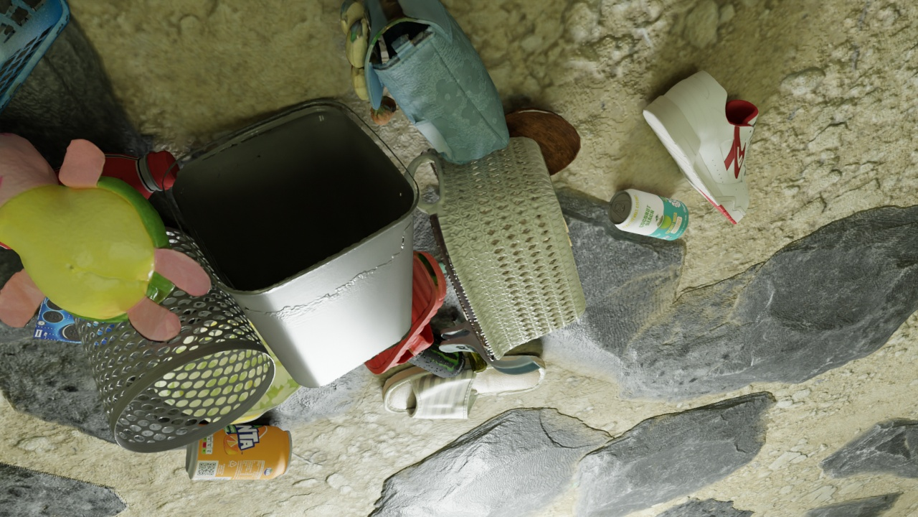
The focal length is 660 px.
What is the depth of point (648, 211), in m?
0.840
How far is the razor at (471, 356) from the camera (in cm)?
98.2
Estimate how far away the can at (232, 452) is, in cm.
98.8
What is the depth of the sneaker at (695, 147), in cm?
80.2
